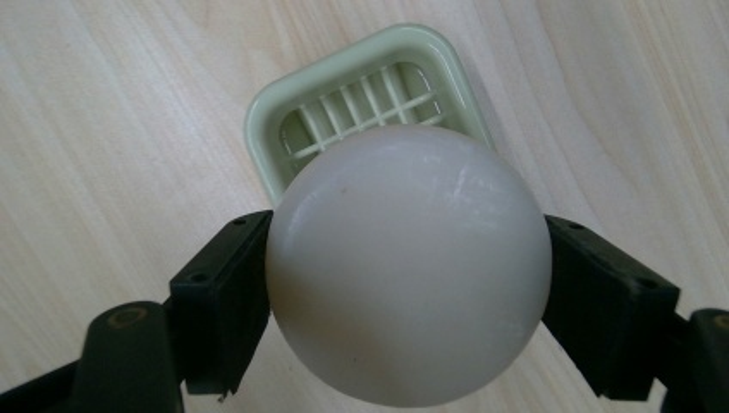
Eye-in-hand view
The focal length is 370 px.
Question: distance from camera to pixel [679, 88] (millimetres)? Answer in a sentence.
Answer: Seen from the camera, pixel [679, 88] lies at a depth of 162 mm.

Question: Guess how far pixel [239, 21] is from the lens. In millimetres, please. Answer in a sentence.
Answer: The z-distance from the camera to pixel [239, 21] is 163 mm.

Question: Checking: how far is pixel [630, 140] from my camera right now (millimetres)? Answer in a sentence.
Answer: Seen from the camera, pixel [630, 140] lies at a depth of 166 mm.

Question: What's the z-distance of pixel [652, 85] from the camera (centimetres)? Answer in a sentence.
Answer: Pixel [652, 85] sits 16.2 cm from the camera.

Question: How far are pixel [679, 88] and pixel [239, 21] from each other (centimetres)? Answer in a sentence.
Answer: The actual distance between pixel [679, 88] and pixel [239, 21] is close to 19.5 cm.

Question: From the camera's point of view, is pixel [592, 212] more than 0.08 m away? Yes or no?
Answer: yes

